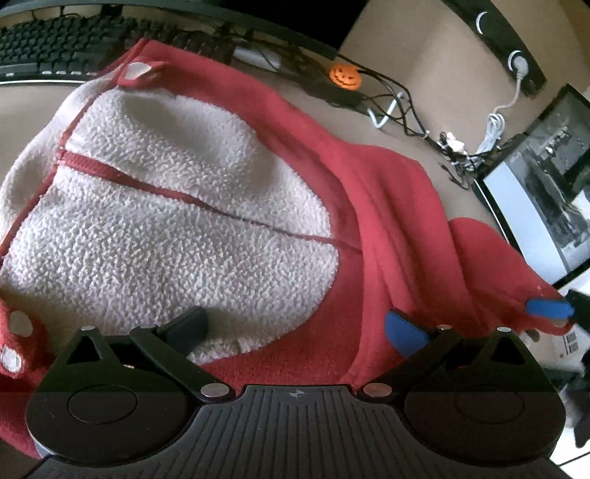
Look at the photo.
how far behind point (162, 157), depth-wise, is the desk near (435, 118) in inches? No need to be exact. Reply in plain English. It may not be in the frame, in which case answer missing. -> It's 12 in farther away.
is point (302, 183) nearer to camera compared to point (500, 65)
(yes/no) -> Yes.
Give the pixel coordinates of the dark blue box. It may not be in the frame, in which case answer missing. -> missing
